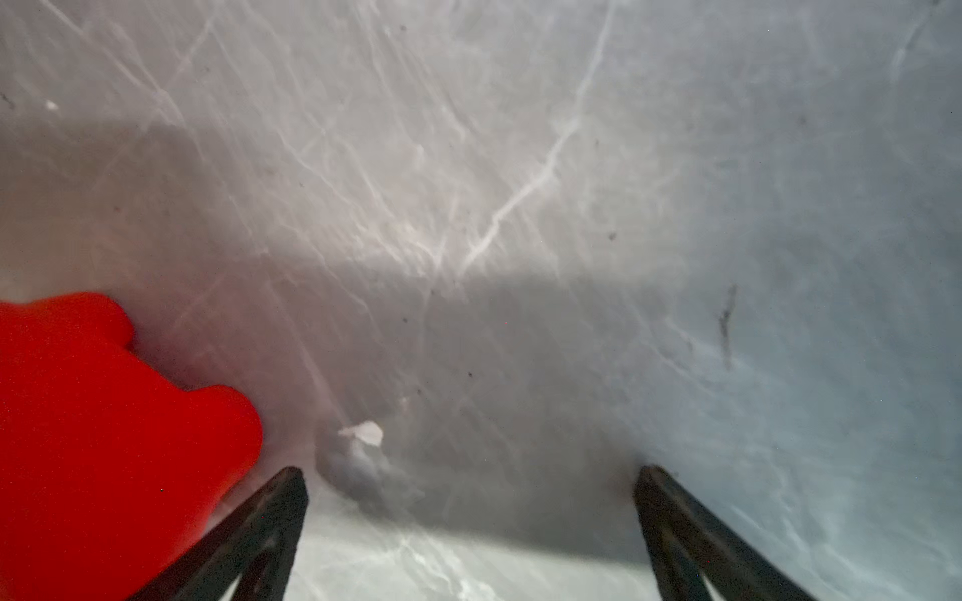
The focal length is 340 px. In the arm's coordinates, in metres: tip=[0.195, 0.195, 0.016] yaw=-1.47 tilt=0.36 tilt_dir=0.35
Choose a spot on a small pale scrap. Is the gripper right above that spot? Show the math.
Small pale scrap: pixel (364, 433)
Spot straight below the gripper: (474, 470)
Offset right in the image ≈ -0.034 m
Offset up in the image ≈ 0.009 m
Image right, in the arm's axes = (cos(yaw), sin(yaw)) = (cos(-1.47), sin(-1.47)) = (0.101, -0.995)
Image up, in the arm's axes = (-sin(yaw), cos(yaw)) = (0.995, 0.101)
Move = offset right · image right + offset up · image up = -0.034 · (0.101, -0.995) + 0.009 · (0.995, 0.101) = (0.006, 0.035) m
Goal = tip + move = (0.195, 0.195) + (0.006, 0.035) = (0.201, 0.230) m
Distance to move = √(0.006² + 0.035²) = 0.036 m
Lined up (within 0.02 m)? 0.036 ≥ 0.02, so no
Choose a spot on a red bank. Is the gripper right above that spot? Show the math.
Red bank: pixel (104, 415)
Spot straight below the gripper: (474, 470)
Offset right in the image ≈ -0.085 m
Offset up in the image ≈ 0.025 m
Image right, in the arm's axes = (cos(yaw), sin(yaw)) = (cos(-1.47), sin(-1.47)) = (0.101, -0.995)
Image up, in the arm's axes = (-sin(yaw), cos(yaw)) = (0.995, 0.101)
Move = offset right · image right + offset up · image up = -0.085 · (0.101, -0.995) + 0.025 · (0.995, 0.101) = (0.016, 0.087) m
Goal = tip + move = (0.195, 0.195) + (0.016, 0.087) = (0.211, 0.282) m
Distance to move = √(0.016² + 0.087²) = 0.088 m
Lined up (within 0.02 m)? 0.088 ≥ 0.02, so no
